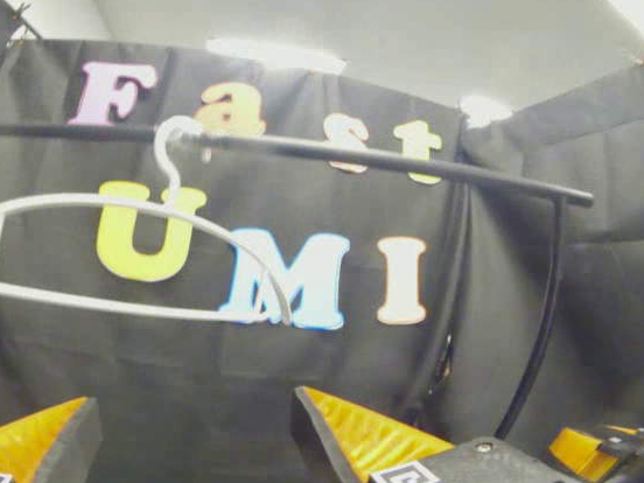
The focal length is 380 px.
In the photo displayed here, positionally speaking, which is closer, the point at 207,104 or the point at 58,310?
the point at 58,310

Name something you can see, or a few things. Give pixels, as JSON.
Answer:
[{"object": "black rail", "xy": [496, 179]}]

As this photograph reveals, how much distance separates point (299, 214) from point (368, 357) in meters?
0.51

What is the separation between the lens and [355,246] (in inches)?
41.03

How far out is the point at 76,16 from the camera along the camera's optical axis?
1743 mm

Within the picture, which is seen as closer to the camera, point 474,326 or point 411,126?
point 474,326

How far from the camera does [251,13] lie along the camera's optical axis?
231.6 cm

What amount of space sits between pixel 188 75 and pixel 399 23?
201.8 cm

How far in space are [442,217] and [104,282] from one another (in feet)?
3.34

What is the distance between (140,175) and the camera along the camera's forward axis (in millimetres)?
996

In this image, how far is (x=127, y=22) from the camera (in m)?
2.31

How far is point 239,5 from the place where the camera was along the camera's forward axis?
87.12 inches

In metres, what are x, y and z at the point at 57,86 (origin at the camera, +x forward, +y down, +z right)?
(0.910, -0.600, -0.848)

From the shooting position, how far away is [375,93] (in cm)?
118.8

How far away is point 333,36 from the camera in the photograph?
255.0cm

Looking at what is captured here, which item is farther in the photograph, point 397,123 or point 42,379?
point 397,123

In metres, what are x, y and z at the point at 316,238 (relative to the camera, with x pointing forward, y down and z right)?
(1.035, -0.009, -0.014)

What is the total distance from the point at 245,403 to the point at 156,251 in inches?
22.03
